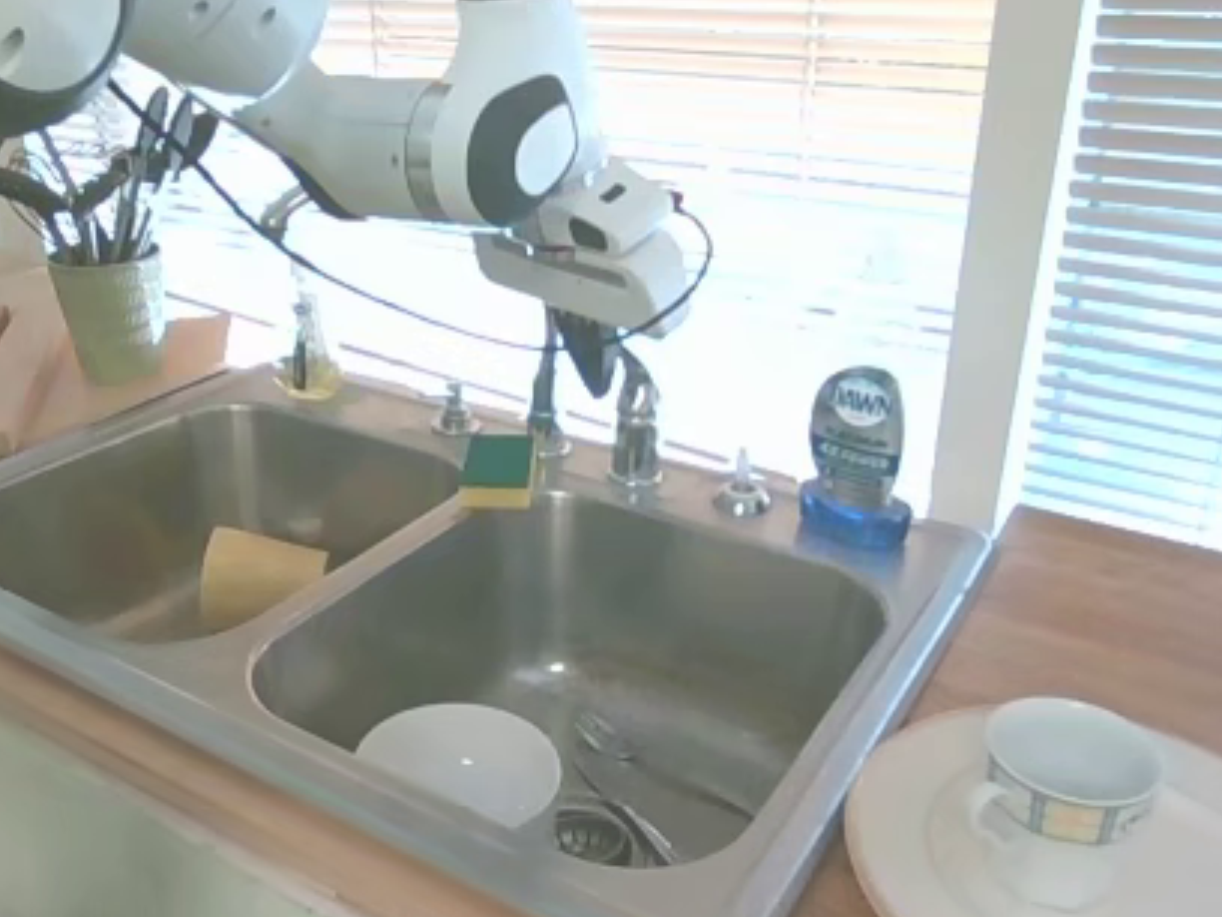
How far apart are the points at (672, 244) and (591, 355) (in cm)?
13.6
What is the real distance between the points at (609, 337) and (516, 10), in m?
0.280
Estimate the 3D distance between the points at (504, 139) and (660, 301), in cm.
18.2
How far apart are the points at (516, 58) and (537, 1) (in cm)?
4.0
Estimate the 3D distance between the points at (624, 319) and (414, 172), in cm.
20.9
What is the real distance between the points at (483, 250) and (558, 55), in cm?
21.5
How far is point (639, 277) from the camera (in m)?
0.814
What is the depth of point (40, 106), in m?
0.391
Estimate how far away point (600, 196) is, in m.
0.819
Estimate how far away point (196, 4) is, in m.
0.505
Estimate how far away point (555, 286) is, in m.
0.901
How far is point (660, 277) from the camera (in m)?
0.825
